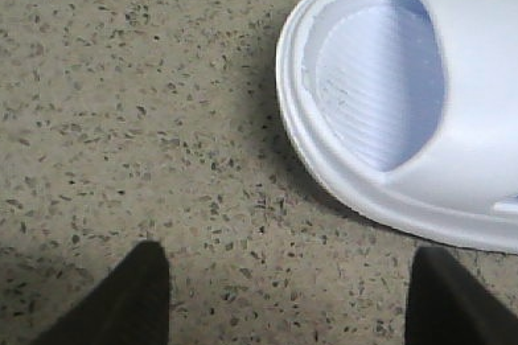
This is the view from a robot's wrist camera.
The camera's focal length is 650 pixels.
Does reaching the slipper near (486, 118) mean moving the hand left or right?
Easy: right.

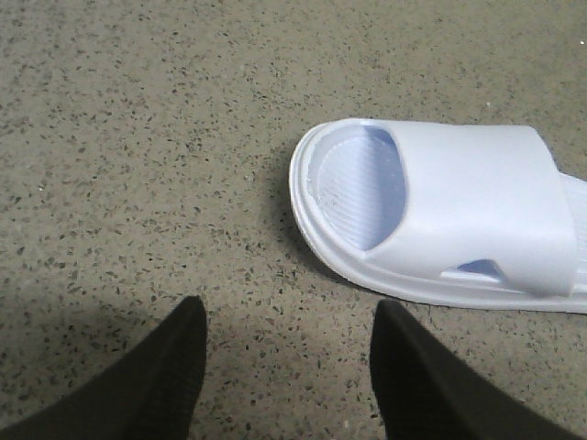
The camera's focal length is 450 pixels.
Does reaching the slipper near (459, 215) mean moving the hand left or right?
Easy: right.

